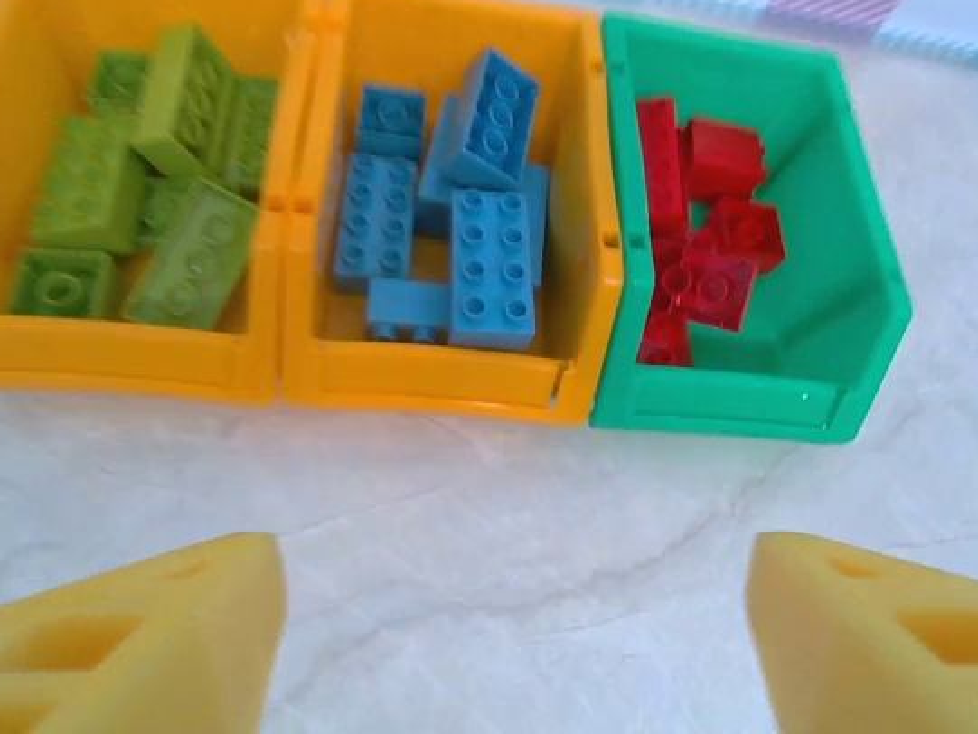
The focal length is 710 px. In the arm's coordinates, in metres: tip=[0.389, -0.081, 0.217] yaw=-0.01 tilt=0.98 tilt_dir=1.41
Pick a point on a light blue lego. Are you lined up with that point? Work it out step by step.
Light blue lego: pixel (389, 129)
Where the gripper would land if lowered straight down: (396, 651)
Error right in the picture ~ -0.022 m
Error up in the picture ~ 0.221 m
Picture right, in the arm's axes = (cos(yaw), sin(yaw)) = (cos(-0.01), sin(-0.01)) = (1.000, -0.010)
Picture up, in the arm's axes = (-sin(yaw), cos(yaw)) = (0.010, 1.000)
Move = error right * picture right + error up * picture up = -0.022 * (1.000, -0.010) + 0.221 * (0.010, 1.000) = (-0.020, 0.221) m
Target = tip + move = (0.389, -0.081) + (-0.020, 0.221) = (0.369, 0.140) m
Distance to move = sqrt((-0.020)**2 + 0.221**2) = 0.222 m
Lined up (within 0.02 m)? 0.222 >= 0.02, so no
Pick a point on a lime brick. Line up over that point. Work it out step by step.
Lime brick: pixel (197, 264)
Where the gripper would land if lowered straight down: (396, 651)
Error right in the picture ~ -0.091 m
Error up in the picture ~ 0.138 m
Picture right, in the arm's axes = (cos(yaw), sin(yaw)) = (cos(-0.01), sin(-0.01)) = (1.000, -0.010)
Picture up, in the arm's axes = (-sin(yaw), cos(yaw)) = (0.010, 1.000)
Move = error right * picture right + error up * picture up = -0.091 * (1.000, -0.010) + 0.138 * (0.010, 1.000) = (-0.090, 0.139) m
Target = tip + move = (0.389, -0.081) + (-0.090, 0.139) = (0.299, 0.058) m
Distance to move = sqrt((-0.090)**2 + 0.139**2) = 0.166 m
Lined up already (within 0.02 m)? 0.166 >= 0.02, so no
